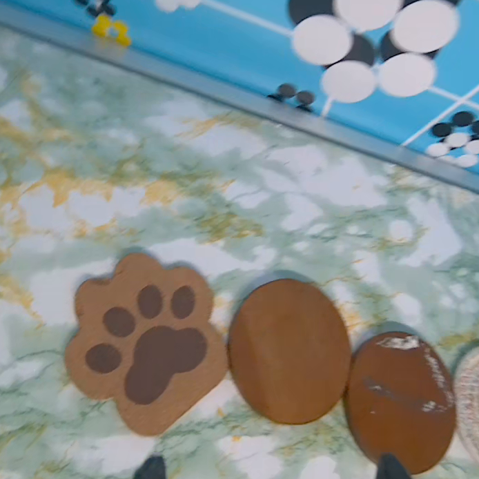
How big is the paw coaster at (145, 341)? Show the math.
Actual size ≈ 11.8 cm
Opposite edges: (93, 279), (199, 398)
Apparent size = sqrt((199 - 93)^2 + (398 - 279)^2) = 159 px
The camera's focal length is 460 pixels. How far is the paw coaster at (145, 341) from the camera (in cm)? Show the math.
Distance from the camera = focal length * actual size / apparent size = 460 * 11.8 / 159 = 34.1 cm
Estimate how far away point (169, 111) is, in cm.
43.8
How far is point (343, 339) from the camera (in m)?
0.404
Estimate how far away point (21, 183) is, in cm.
37.1
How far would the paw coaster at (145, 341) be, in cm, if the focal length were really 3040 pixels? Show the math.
Distance from the camera = focal length * actual size / apparent size = 3040 * 11.8 / 159 = 225.6 cm
